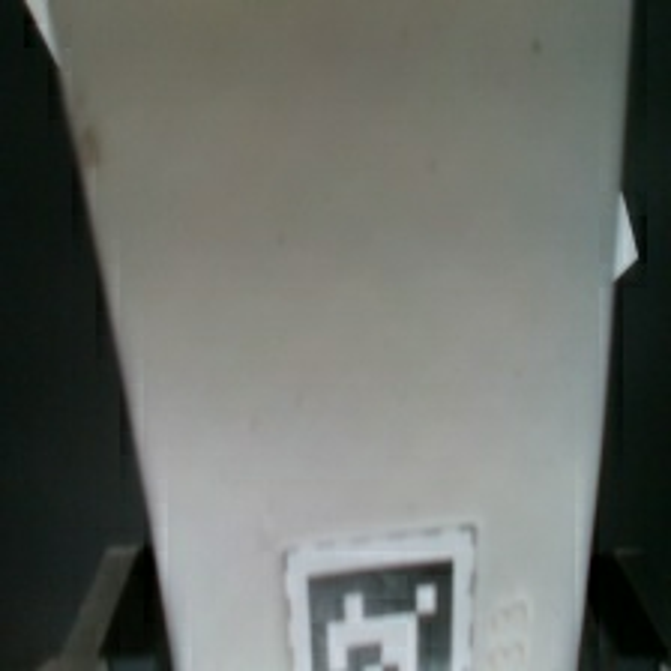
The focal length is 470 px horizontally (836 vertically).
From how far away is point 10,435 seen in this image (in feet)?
0.810

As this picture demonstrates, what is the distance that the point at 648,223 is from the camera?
0.764ft

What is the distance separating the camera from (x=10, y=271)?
0.739 ft

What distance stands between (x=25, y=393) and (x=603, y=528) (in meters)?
0.321

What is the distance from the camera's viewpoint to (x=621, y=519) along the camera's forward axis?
10.94 inches

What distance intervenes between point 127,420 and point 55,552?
0.223 ft

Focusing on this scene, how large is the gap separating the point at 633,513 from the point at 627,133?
0.131m

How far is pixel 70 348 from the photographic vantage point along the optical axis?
0.776 feet

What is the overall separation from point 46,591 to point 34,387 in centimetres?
7.7

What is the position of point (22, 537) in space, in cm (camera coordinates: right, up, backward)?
(-17.6, -6.5, -26.3)

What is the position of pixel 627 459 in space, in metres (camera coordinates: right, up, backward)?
(0.162, -0.041, -0.268)

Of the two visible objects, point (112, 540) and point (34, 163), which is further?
point (112, 540)

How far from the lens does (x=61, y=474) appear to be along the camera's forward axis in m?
0.254

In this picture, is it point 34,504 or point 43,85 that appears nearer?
point 43,85

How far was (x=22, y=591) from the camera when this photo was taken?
0.891 ft

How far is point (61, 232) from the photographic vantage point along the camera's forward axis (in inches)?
8.74

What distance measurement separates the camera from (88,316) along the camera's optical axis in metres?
0.233

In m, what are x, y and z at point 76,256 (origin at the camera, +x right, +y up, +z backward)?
(-0.125, 0.020, -0.225)

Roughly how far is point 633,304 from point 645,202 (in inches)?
1.20
